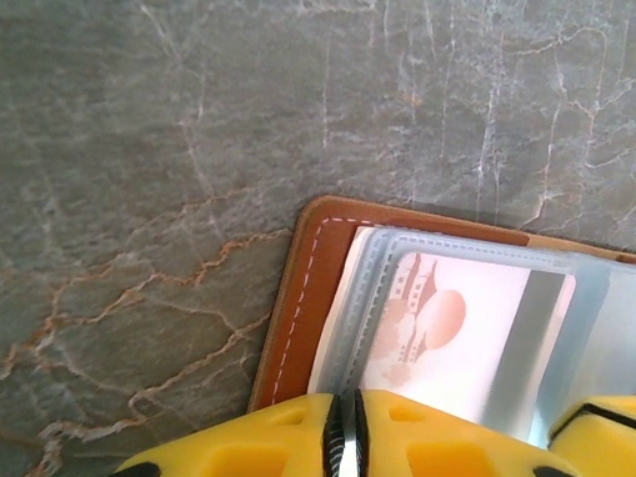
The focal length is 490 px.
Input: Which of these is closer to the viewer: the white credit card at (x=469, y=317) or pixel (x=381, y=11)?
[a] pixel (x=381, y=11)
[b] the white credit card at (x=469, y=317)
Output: [a]
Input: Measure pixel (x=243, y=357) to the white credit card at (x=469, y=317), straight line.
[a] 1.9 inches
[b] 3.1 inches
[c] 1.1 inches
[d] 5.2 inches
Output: [a]
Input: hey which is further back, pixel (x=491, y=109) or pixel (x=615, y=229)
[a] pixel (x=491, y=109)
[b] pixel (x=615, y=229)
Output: [b]
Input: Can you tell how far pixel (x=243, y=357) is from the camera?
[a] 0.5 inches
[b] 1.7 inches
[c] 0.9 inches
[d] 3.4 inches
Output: [d]
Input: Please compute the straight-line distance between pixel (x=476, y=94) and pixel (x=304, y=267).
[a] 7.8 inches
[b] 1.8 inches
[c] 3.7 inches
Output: [b]
